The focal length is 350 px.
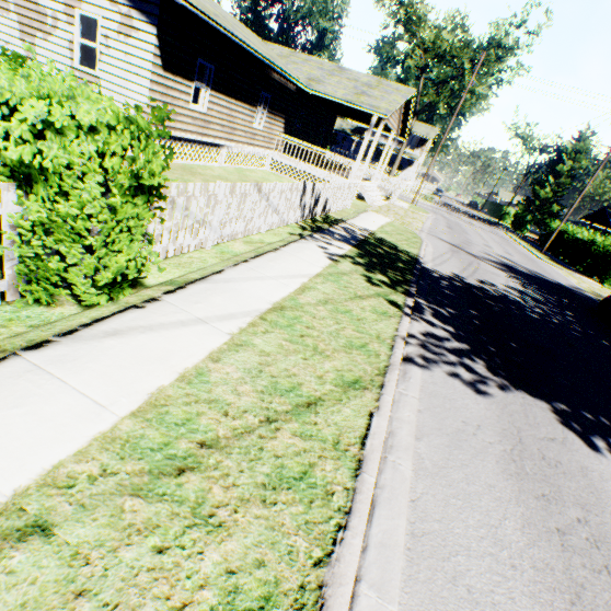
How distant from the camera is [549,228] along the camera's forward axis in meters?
40.9

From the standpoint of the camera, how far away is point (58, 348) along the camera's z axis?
318 cm

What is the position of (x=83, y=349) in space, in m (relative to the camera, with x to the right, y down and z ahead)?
(-2.15, 0.43, 3.28)

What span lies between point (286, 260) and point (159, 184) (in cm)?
383

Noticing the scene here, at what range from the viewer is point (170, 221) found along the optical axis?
17.7ft

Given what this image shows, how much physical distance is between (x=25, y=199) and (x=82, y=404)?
2.08m

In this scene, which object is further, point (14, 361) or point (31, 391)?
point (14, 361)

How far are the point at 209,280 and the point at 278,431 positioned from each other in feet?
9.87

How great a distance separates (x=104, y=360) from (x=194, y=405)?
3.23ft

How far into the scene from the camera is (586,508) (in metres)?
3.98

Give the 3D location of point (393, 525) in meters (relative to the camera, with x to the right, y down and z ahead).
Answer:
(0.74, 1.85, 2.95)

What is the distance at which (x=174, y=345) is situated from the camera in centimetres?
381

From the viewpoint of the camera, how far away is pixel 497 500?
3.61 meters

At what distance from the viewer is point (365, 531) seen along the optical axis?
2801 mm

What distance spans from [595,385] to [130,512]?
8.90m

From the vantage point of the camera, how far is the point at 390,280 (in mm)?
8840

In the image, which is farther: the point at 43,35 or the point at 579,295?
the point at 579,295

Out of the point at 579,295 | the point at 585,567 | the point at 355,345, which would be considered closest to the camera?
the point at 585,567

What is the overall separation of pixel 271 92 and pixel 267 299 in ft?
51.8

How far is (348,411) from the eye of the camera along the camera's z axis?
386 cm

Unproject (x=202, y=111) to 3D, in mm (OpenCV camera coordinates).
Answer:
(-4003, -7458, 13463)

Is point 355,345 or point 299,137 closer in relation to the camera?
point 355,345

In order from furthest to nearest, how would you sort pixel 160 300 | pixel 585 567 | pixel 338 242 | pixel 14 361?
pixel 338 242
pixel 160 300
pixel 585 567
pixel 14 361
